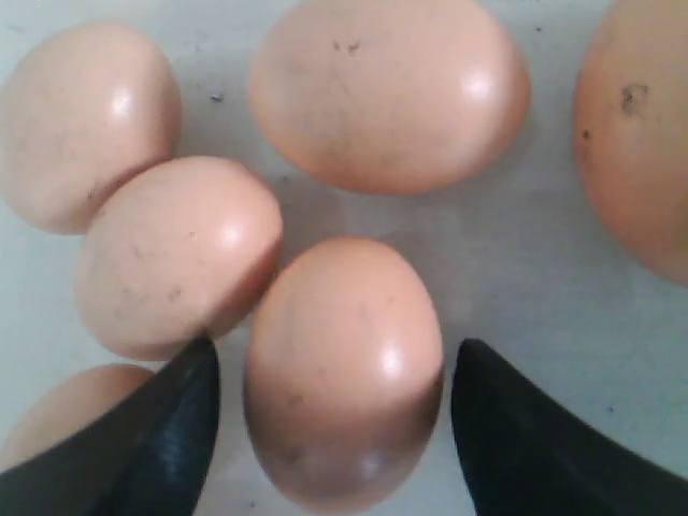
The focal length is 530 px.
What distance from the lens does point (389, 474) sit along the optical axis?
98 millimetres

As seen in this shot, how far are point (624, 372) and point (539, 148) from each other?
0.172 feet

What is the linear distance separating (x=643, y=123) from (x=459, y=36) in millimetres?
33

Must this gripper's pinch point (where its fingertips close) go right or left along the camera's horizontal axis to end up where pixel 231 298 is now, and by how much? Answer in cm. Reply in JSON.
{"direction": "left", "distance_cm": 2.4}

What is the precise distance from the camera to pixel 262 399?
100mm

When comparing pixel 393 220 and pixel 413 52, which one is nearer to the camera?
pixel 413 52

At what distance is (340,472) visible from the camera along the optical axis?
95 mm

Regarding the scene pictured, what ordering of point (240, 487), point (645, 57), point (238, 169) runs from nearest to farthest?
point (645, 57) < point (238, 169) < point (240, 487)

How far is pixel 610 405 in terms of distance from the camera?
0.117 meters

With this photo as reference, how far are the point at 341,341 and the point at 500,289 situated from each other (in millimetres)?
49

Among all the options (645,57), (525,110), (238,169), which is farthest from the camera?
(238,169)

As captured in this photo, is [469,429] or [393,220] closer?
[469,429]

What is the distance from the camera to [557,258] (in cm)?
12.1

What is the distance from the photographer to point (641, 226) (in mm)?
84

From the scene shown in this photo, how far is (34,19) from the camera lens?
185mm

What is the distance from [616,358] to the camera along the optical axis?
11.7cm

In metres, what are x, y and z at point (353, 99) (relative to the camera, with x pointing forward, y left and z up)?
(0.095, -0.002, 0.024)

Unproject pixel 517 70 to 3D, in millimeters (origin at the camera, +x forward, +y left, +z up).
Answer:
(97, -32, 30)

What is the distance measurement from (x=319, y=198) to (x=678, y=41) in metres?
0.090

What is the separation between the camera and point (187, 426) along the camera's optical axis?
3.78 inches

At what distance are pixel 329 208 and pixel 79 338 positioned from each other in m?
0.102

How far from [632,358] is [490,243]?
38mm

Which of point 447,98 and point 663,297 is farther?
point 663,297

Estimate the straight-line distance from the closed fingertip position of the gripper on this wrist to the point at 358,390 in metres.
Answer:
0.027

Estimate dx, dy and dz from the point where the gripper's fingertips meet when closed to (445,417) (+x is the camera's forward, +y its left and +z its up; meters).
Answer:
(0.012, -0.026, -0.014)

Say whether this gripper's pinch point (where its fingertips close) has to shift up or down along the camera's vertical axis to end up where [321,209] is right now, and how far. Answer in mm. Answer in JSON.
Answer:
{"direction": "up", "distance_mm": 39}

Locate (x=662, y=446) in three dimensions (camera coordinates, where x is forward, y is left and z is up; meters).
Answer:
(0.114, -0.068, -0.045)
